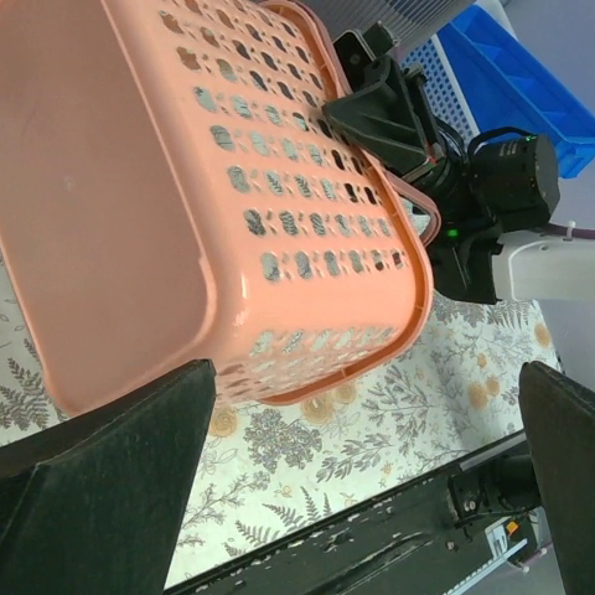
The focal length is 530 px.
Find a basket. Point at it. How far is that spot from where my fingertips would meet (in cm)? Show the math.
Where the fingertips would meet: pixel (368, 370), depth ≈ 14.9 cm
Basket: pixel (207, 238), depth ≈ 22.5 cm
Forward = object depth - fingertip depth = 22.5 - 14.9 = 7.6 cm
Right of the fingertips ≈ -6.9 cm
Down from the fingertips ≈ -4.6 cm
Distance = sqrt(forward^2 + right^2 + down^2) = sqrt(7.6^2 + (-6.9)^2 + (-4.6)^2) = 11.2 cm
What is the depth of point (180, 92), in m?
0.24
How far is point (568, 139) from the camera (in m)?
0.69
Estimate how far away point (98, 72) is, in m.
0.24
